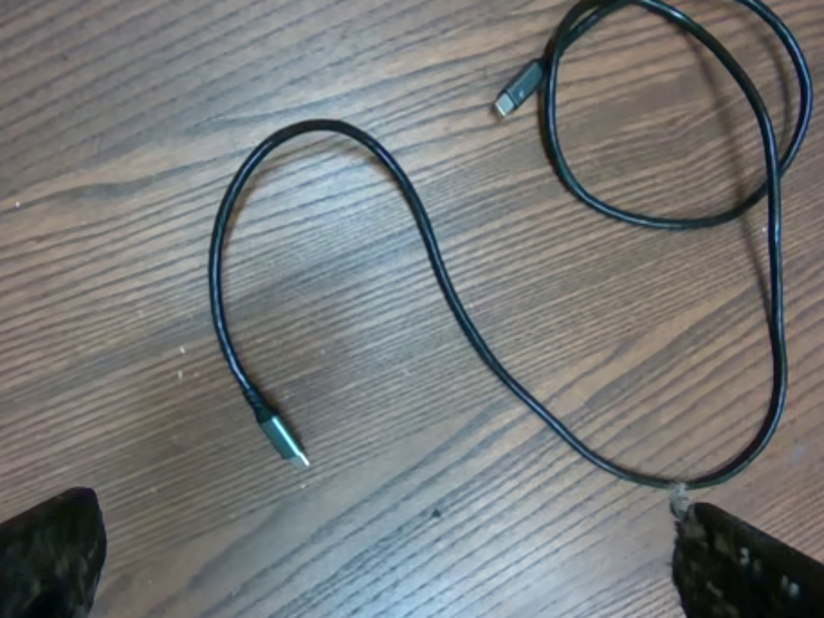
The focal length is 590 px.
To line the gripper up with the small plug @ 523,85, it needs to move 5.7 cm right.
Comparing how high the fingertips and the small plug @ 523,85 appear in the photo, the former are lower.
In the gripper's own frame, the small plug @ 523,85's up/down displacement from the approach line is 5.1 cm up.
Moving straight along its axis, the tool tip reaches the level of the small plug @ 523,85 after 21.4 cm.
